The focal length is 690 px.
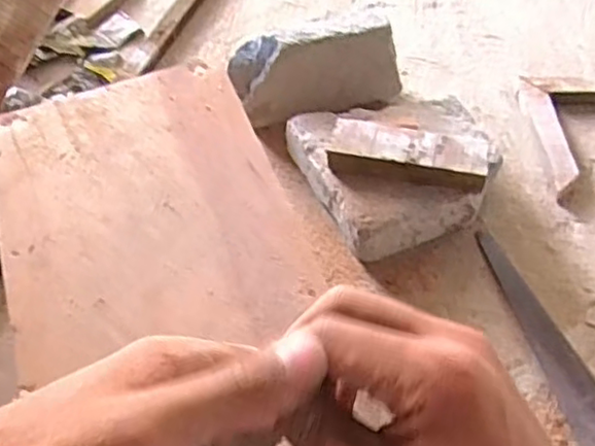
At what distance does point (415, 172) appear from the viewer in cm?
73.7

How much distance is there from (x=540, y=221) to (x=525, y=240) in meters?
0.032

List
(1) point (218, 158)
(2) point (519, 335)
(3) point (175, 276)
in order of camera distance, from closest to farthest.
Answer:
(3) point (175, 276), (1) point (218, 158), (2) point (519, 335)

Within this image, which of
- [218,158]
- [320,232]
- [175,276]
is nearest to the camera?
[175,276]

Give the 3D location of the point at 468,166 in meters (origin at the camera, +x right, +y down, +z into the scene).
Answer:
(0.180, -0.059, 0.728)

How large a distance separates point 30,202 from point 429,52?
2.082 ft

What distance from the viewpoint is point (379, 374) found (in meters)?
0.221

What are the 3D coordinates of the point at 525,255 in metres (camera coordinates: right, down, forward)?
(0.254, 0.037, 0.770)

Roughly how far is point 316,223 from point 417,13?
41.5cm

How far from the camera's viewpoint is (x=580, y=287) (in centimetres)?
73.8

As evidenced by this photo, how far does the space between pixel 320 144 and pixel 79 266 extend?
34.8 cm

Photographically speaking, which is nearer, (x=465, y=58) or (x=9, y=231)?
(x=9, y=231)

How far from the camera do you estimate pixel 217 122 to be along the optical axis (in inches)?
24.11

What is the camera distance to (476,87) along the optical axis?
939mm

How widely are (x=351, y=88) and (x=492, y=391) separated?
2.339ft

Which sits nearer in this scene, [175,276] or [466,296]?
[175,276]

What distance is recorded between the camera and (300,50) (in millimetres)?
824

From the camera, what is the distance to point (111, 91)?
0.646 meters

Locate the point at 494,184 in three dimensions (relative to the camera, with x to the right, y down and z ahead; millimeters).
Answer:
(234, -45, 821)

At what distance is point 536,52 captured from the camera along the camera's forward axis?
979 mm

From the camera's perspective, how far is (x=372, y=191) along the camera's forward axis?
753mm

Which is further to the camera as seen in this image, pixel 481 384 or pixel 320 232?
pixel 320 232

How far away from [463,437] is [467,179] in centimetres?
54.6
